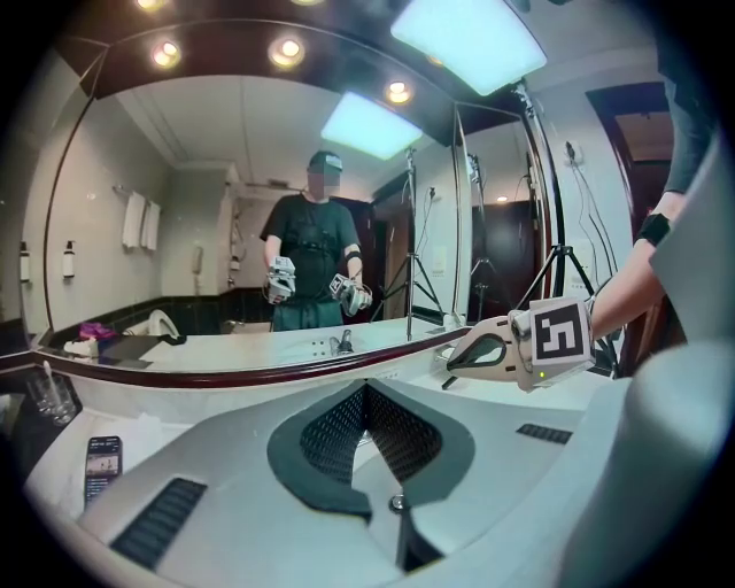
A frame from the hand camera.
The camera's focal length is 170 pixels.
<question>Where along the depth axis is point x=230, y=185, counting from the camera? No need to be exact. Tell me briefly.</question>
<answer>Point x=230, y=185 lies at roughly 134 centimeters from the camera.</answer>
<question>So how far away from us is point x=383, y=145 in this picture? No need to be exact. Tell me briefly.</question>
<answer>Point x=383, y=145 appears at a camera distance of 75 centimeters.</answer>
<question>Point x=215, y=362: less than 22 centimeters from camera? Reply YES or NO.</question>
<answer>NO</answer>
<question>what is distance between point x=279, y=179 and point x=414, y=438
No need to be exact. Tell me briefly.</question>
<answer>The actual distance between point x=279, y=179 and point x=414, y=438 is close to 238 centimeters.</answer>
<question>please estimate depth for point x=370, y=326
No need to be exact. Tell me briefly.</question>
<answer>Measured from the camera, point x=370, y=326 is 102 centimeters away.</answer>
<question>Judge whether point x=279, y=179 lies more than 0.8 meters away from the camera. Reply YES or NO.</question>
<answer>YES</answer>
